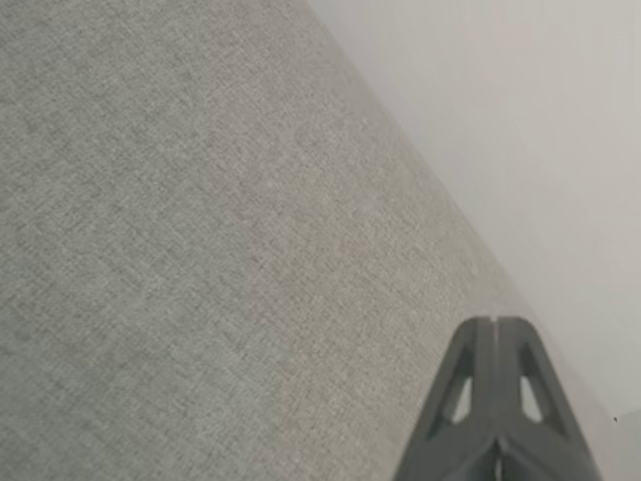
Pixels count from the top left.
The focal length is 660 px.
In this photo, of the spot at pixel (245, 35) and the spot at pixel (163, 376), the one closer to the camera is the spot at pixel (163, 376).
Measured from the camera, the farther of the spot at pixel (463, 144) and the spot at pixel (347, 229) is the spot at pixel (463, 144).
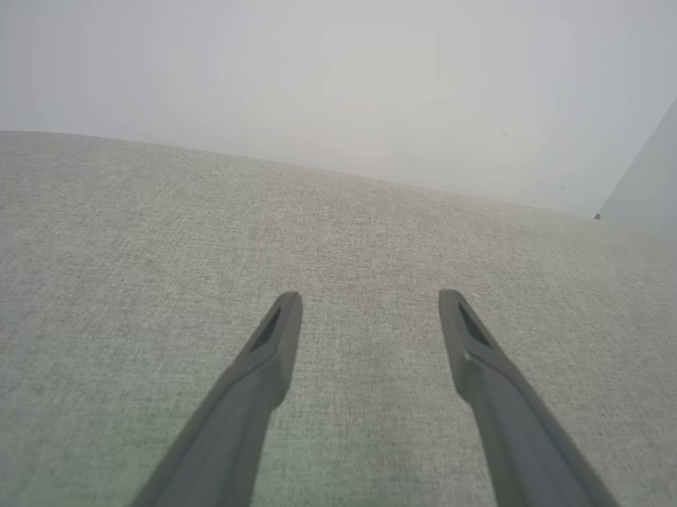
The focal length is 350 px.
In this photo, of the spot at pixel (670, 442) and the spot at pixel (67, 489), the one closer to the camera is the spot at pixel (67, 489).
Measured from the camera, the farther of the spot at pixel (460, 277) and the spot at pixel (453, 405) is the spot at pixel (460, 277).
